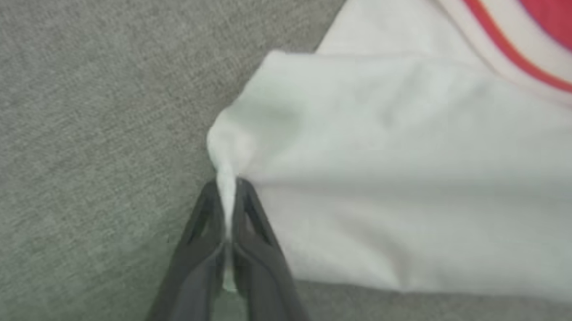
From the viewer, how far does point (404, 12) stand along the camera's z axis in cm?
10.5

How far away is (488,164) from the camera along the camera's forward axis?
107 mm

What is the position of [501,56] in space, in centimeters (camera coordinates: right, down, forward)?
(5.8, -2.9, 10.9)

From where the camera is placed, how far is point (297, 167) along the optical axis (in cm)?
9.8

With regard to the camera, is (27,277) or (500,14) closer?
(27,277)

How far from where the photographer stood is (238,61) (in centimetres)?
9.7

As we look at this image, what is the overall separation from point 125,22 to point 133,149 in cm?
3.6

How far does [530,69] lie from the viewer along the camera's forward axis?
0.364ft

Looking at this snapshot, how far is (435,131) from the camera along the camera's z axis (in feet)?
0.345

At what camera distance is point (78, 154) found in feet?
0.289

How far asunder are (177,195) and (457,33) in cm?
8.8

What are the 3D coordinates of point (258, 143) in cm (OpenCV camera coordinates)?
(-0.8, -0.5, 9.9)

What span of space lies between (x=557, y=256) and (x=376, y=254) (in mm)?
52

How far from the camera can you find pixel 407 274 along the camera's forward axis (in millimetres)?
105

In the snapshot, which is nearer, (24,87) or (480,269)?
(24,87)

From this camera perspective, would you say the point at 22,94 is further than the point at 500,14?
No

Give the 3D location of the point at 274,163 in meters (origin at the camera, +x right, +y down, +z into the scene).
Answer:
(-0.003, 0.001, 0.098)

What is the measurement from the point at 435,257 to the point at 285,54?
0.227 feet

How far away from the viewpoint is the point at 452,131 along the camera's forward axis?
0.106 metres

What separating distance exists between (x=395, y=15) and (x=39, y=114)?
0.334 ft

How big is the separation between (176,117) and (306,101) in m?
0.036
